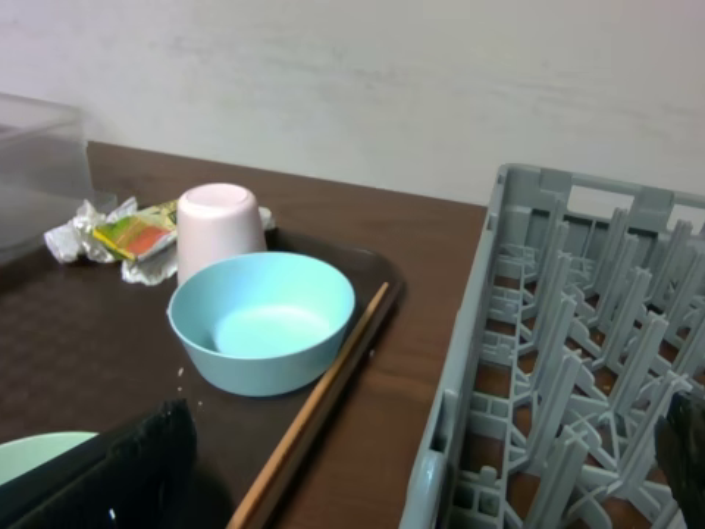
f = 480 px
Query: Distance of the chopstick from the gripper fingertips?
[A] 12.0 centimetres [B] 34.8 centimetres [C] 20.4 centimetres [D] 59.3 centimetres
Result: C
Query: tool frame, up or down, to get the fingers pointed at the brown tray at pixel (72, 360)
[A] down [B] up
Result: A
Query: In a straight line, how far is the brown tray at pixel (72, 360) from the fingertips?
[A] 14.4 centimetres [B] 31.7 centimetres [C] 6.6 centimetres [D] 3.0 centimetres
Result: B
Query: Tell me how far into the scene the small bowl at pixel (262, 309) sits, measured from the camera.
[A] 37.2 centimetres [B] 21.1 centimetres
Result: A
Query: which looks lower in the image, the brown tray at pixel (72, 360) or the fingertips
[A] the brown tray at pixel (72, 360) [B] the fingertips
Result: B
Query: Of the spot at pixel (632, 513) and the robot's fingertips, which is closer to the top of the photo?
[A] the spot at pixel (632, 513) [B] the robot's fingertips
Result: B
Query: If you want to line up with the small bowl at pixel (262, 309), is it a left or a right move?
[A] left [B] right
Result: A
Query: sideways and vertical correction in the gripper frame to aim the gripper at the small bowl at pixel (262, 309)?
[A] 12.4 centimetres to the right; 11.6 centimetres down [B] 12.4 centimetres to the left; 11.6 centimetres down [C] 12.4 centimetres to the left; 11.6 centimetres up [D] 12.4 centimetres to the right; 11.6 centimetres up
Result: B
